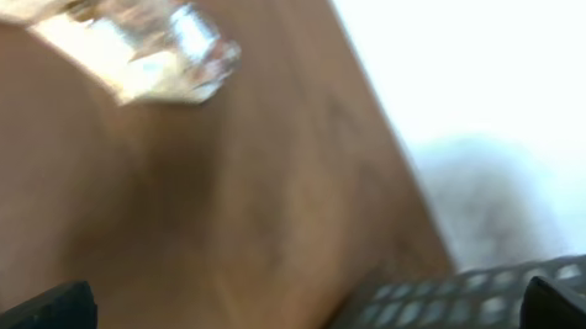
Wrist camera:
nearest pick (pixel (x=6, y=275), pixel (x=249, y=20)) ... pixel (x=6, y=275)
nearer to lens (pixel (x=91, y=213) / pixel (x=564, y=27)) ... pixel (x=91, y=213)
lens-to-pixel (x=121, y=137) distance (cm) ... 29.5
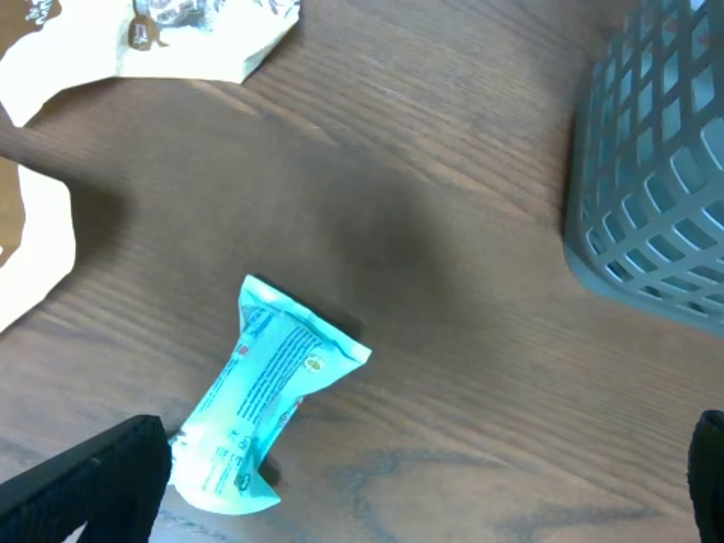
nearest pick (pixel (x=576, y=24), pixel (x=456, y=403)) ... pixel (x=456, y=403)
nearer to lens (pixel (x=436, y=97) / pixel (x=255, y=420)) ... pixel (x=255, y=420)
lens-to-pixel (x=70, y=317) distance (cm) ... 28.9
